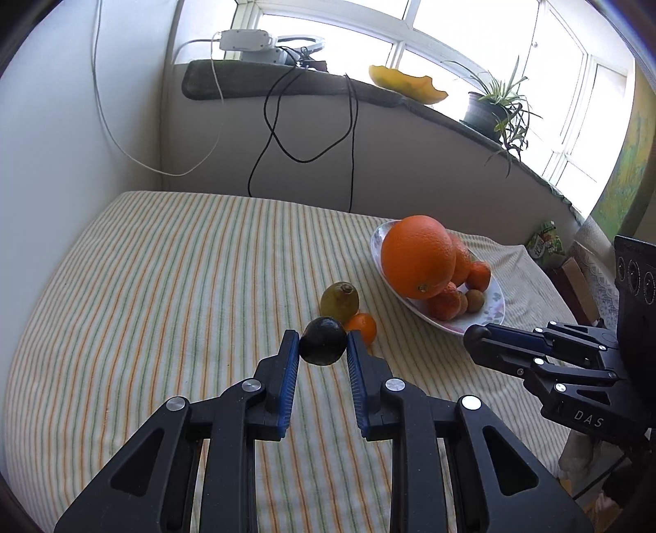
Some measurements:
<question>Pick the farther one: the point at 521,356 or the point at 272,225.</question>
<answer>point at 272,225</answer>
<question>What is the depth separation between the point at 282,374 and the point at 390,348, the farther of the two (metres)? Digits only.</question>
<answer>0.119</answer>
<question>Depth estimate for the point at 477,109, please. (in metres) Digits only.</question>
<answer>0.474</answer>
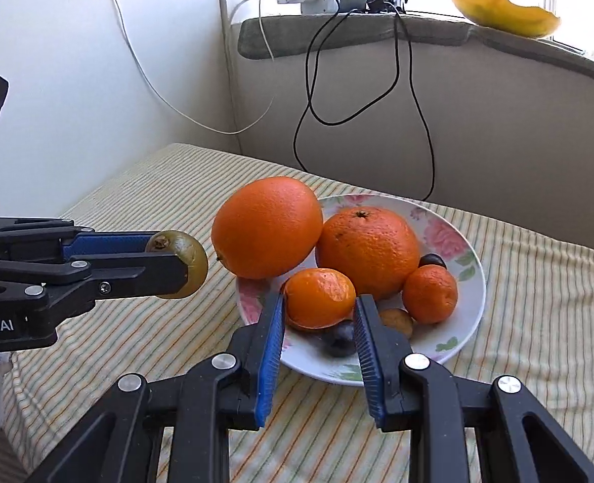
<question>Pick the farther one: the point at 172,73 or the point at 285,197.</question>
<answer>point at 172,73</answer>
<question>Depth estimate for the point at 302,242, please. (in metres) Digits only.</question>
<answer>0.194</answer>
